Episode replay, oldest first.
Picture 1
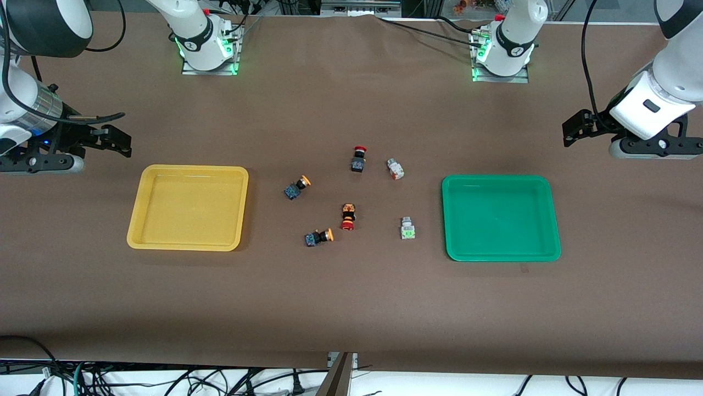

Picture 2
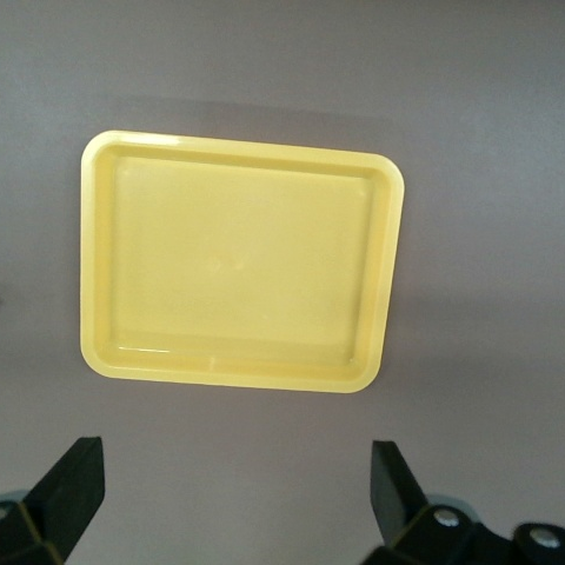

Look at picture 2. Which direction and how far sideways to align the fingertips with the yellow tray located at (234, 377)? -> Should be 2.8 cm left.
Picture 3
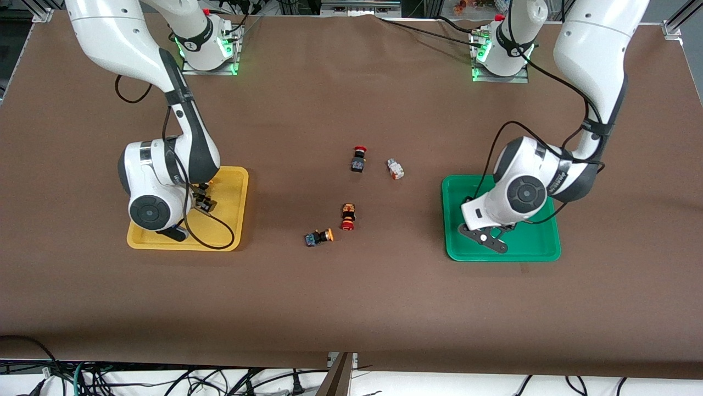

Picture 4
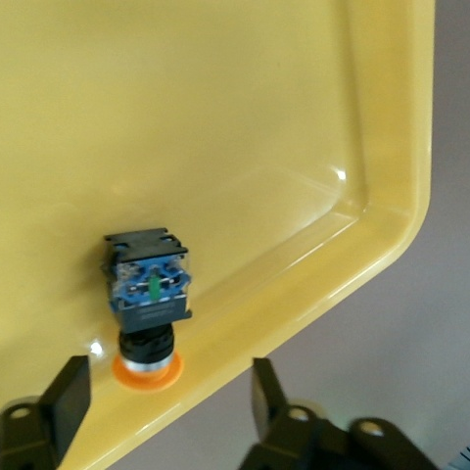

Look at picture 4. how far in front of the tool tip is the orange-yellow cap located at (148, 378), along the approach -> I'd say 3.5 cm.
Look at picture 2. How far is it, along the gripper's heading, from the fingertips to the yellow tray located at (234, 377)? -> It's 34.3 cm.
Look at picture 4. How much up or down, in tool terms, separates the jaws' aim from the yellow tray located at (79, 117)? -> Estimate: 11.0 cm up.
